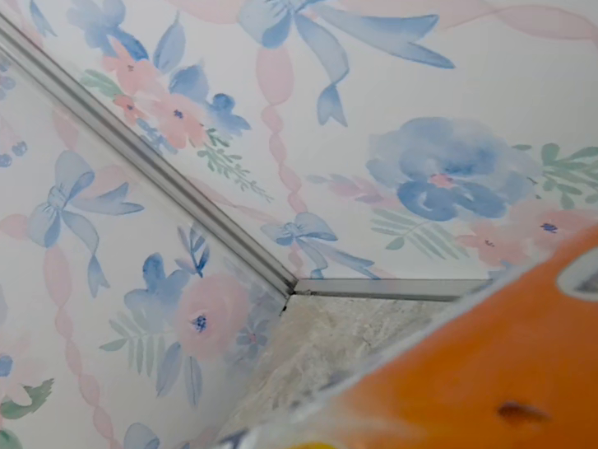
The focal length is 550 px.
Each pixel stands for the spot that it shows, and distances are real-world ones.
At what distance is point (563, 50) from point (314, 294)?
50.8cm

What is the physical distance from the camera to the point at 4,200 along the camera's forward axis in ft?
2.351

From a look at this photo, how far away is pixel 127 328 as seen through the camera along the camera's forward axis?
32.36 inches

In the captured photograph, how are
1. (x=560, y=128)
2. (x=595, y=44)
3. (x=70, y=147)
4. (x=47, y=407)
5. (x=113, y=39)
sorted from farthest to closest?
(x=70, y=147) → (x=47, y=407) → (x=113, y=39) → (x=560, y=128) → (x=595, y=44)

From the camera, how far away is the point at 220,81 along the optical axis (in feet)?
2.129

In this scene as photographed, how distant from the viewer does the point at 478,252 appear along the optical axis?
27.47 inches

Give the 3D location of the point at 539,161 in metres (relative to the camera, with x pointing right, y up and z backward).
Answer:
(0.187, 0.045, -0.558)

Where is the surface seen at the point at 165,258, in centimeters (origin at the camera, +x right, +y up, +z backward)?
(-21.6, -5.0, -87.6)

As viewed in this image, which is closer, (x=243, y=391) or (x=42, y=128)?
(x=42, y=128)

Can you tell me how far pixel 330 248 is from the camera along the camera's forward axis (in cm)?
85.2

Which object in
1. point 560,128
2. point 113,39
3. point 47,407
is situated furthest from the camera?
point 47,407

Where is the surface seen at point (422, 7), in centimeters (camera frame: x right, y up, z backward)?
(8.2, 15.0, -48.4)

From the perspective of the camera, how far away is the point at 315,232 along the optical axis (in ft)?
2.742

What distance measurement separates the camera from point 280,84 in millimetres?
617

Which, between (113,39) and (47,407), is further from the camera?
(47,407)

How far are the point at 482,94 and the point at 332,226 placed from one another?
306 millimetres

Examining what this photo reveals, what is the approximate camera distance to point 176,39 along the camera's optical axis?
0.625m

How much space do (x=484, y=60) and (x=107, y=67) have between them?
452mm

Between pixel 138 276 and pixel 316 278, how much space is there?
29.3cm

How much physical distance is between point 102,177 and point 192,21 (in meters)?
0.319

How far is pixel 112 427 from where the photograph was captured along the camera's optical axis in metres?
0.788

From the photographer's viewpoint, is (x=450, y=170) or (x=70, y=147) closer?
(x=450, y=170)

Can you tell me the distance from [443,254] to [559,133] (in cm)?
22.6
